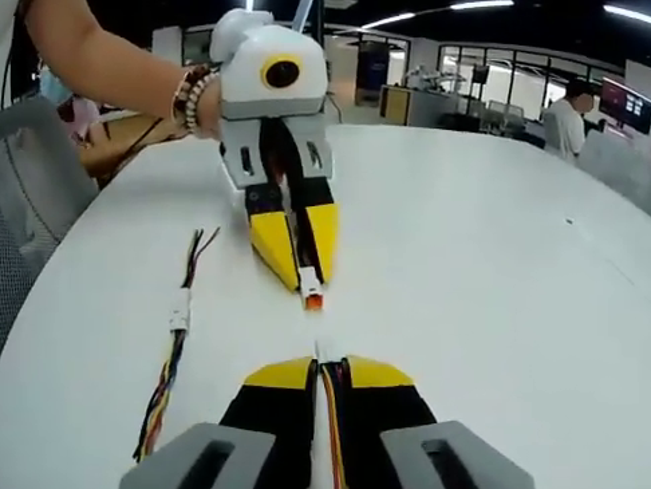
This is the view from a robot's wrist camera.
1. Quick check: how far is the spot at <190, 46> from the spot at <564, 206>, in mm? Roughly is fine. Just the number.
6244
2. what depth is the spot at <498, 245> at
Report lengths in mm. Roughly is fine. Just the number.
221
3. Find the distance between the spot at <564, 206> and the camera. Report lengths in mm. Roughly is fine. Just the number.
323
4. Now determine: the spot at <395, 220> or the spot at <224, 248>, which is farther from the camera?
spot at <395, 220>
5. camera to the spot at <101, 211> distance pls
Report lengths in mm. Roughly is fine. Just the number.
244
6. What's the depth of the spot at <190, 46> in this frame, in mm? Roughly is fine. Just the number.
4149
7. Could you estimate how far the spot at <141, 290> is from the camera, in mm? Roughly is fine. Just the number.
158
